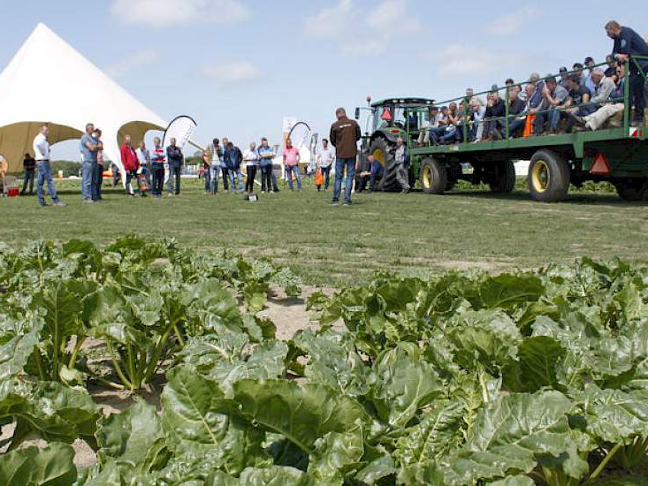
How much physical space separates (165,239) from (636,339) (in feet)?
13.2

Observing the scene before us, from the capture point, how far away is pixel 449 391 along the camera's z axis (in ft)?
6.52

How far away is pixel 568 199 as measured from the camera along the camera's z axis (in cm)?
1552

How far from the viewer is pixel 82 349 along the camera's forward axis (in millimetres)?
3511

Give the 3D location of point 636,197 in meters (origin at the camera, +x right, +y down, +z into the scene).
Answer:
(6.89, -1.01, 15.17)

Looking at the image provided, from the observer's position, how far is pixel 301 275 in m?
5.50

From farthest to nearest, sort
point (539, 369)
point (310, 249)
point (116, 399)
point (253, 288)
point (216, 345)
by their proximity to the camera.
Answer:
point (310, 249) > point (253, 288) > point (116, 399) > point (216, 345) > point (539, 369)

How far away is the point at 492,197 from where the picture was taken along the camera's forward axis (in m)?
16.9

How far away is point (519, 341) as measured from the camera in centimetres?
209

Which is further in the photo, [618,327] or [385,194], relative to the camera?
[385,194]

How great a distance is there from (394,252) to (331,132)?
730 cm

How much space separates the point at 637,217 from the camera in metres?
10.5

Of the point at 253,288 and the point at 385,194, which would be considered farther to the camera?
the point at 385,194

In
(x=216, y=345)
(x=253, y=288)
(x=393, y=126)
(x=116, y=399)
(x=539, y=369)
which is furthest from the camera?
(x=393, y=126)

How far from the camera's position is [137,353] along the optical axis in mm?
3033

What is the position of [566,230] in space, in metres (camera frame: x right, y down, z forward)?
(3.09, -0.16, 8.79)

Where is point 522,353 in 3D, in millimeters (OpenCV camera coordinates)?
(584, 324, 2033)

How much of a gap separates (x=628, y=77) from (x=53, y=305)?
1137 centimetres

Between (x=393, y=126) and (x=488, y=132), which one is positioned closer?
(x=488, y=132)

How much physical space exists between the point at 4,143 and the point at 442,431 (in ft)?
101

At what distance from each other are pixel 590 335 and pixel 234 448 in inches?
53.5

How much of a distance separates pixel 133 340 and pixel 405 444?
54.3 inches

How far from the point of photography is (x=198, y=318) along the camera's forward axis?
2859 mm
